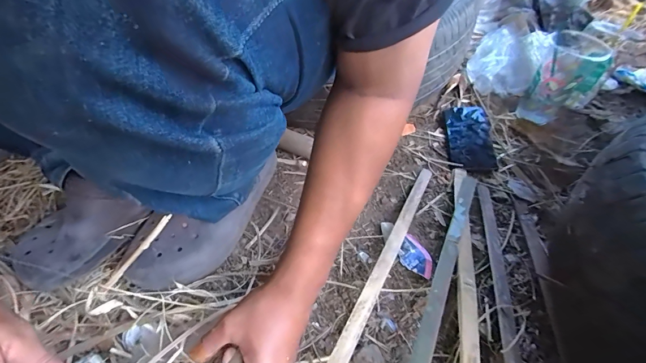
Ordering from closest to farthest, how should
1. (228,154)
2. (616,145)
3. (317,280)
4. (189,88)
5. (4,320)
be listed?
(189,88) → (228,154) → (4,320) → (317,280) → (616,145)

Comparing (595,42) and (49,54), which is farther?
(595,42)

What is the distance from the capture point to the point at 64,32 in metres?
0.095

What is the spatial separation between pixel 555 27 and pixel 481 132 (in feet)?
1.866

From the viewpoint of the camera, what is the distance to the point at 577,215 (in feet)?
1.128

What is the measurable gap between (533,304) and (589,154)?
1.196ft

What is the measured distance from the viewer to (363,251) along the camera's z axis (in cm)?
45.4

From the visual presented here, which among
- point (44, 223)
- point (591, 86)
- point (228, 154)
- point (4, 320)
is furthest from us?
point (591, 86)

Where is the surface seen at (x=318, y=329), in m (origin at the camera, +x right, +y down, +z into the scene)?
(-0.006, 0.176, 0.386)

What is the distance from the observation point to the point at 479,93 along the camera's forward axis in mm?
698

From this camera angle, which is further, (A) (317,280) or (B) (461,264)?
(B) (461,264)

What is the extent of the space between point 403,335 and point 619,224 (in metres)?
0.233

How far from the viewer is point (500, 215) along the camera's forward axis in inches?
19.65

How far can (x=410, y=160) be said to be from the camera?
1.927 ft

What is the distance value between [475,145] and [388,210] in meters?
0.224

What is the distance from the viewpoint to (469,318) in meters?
0.358

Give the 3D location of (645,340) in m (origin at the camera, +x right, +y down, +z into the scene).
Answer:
(0.232, 0.115, 0.234)

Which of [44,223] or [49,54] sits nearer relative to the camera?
[49,54]

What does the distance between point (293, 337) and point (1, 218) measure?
485mm

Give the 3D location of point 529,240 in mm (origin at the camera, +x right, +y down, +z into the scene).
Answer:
(293, 83, 460)

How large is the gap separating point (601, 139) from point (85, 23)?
0.850 metres

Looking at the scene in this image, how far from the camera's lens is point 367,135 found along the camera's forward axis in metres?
0.269

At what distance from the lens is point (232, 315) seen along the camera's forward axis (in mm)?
303
